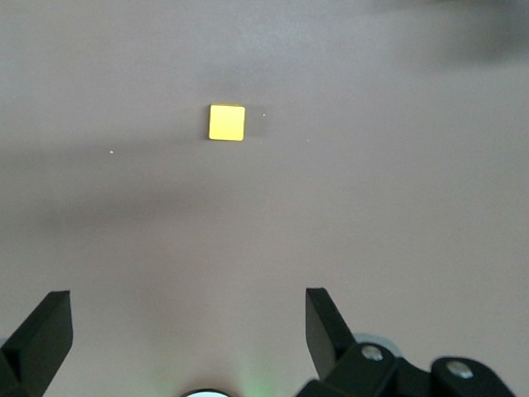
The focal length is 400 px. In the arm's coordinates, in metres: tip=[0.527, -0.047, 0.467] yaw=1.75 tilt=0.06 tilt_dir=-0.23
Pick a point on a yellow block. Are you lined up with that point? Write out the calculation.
Yellow block: at (227, 116)
Spot straight below the gripper: (213, 137)
Gap right in the picture ≈ 0.022 m
Gap up in the picture ≈ 0.037 m
Picture right, in the arm's axes = (cos(yaw), sin(yaw)) = (cos(1.75), sin(1.75)) = (-0.178, 0.984)
Picture up, in the arm's axes = (-sin(yaw), cos(yaw)) = (-0.984, -0.178)
Move = gap right × picture right + gap up × picture up = 0.022 × (-0.178, 0.984) + 0.037 × (-0.984, -0.178) = (-0.040, 0.015) m
New position = tip + move = (0.527, -0.047) + (-0.040, 0.015) = (0.487, -0.032) m
Length of the move = √((-0.040)² + 0.015²) = 0.043 m
Lined up (within 0.02 m)? 0.043 ≥ 0.02, so no
